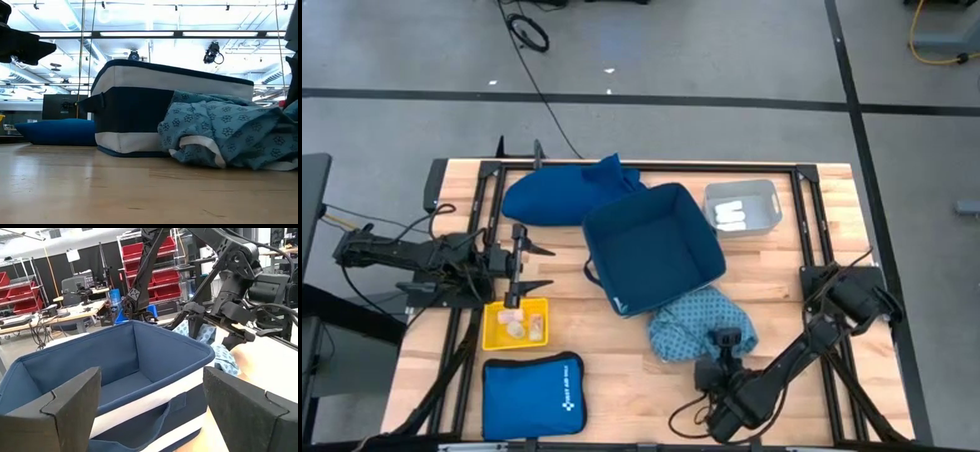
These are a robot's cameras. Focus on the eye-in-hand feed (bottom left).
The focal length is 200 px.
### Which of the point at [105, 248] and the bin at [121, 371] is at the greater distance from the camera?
point at [105, 248]

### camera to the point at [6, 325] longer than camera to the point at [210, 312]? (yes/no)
yes

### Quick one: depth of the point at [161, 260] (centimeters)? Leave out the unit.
383

